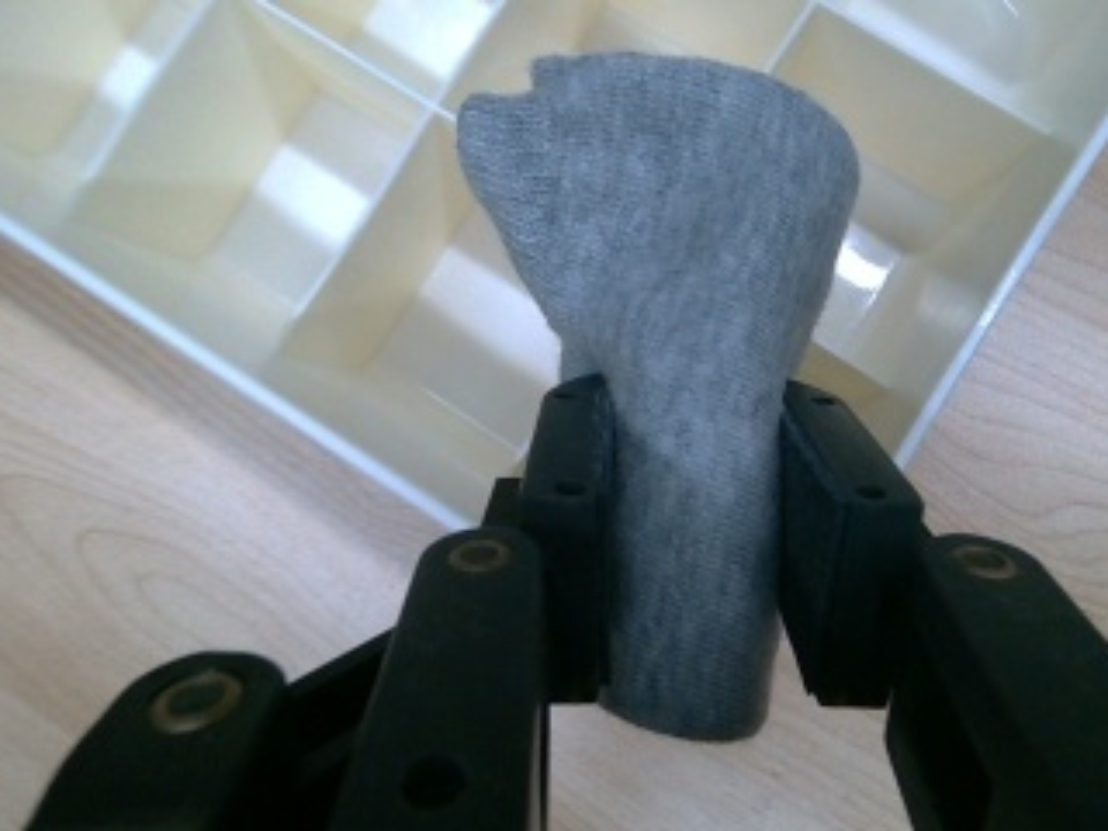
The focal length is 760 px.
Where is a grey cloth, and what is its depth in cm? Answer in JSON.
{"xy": [659, 171], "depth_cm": 9.2}
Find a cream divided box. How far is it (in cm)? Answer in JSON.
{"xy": [195, 147], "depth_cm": 18.7}
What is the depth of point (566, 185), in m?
0.10
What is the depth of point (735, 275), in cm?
9.1
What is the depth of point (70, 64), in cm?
20.9
